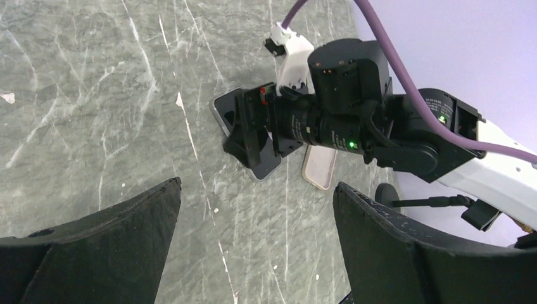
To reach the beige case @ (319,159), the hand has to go right.
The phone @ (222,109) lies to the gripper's left.
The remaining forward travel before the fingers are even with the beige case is 263 millimetres.
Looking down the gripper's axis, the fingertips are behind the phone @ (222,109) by 240 millimetres.
